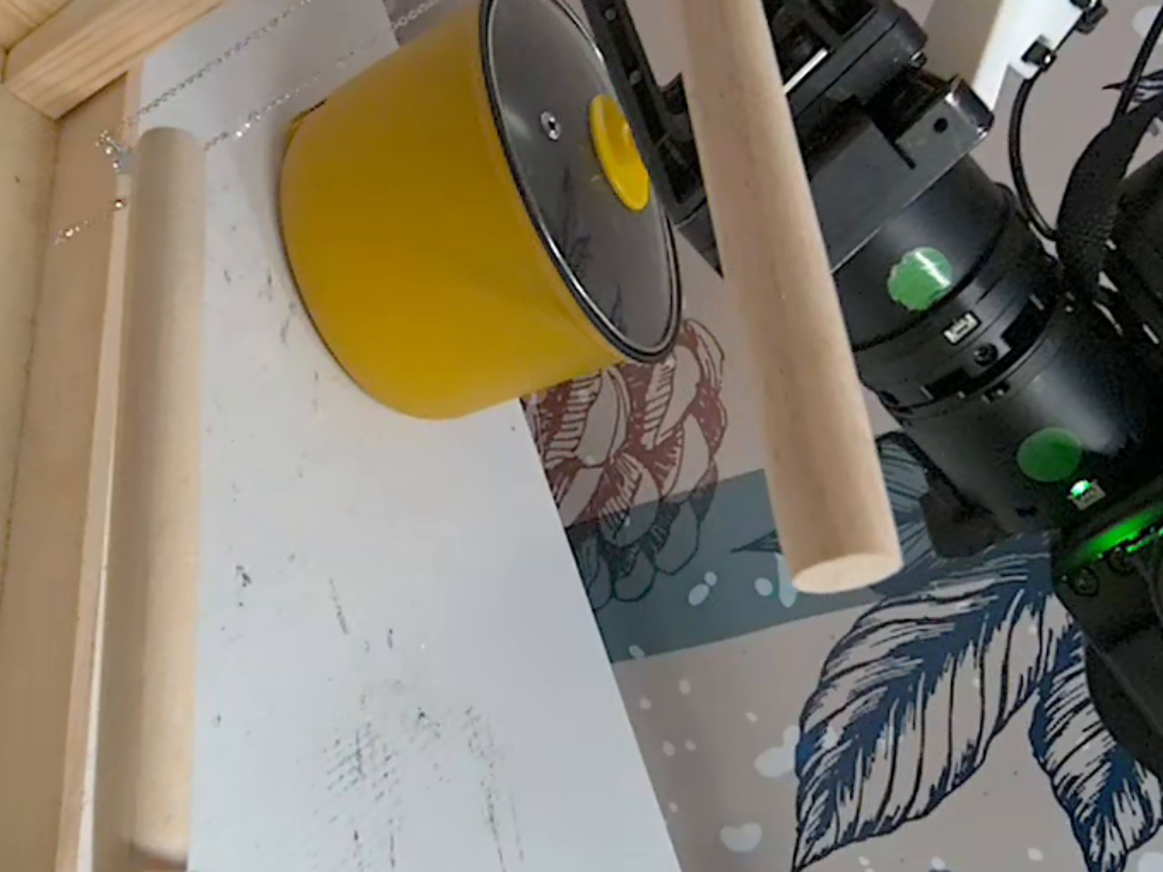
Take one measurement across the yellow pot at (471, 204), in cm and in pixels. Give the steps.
Real span ≈ 14.6 cm
Edge pixels: (398, 50), (542, 388)
Span in the image = √((542 - 398)² + (388 - 50)²) = 367 px
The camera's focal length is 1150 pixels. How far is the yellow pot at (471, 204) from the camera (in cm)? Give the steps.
Distance = focal length · real span / span in the image = 1150 · 14.6 / 367 = 45.7 cm
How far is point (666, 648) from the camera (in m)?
0.709
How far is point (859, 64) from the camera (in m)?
0.262
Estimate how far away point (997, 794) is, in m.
0.619
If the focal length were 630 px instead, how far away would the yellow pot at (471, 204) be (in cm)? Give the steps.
Distance = focal length · real span / span in the image = 630 · 14.6 / 367 = 25.1 cm
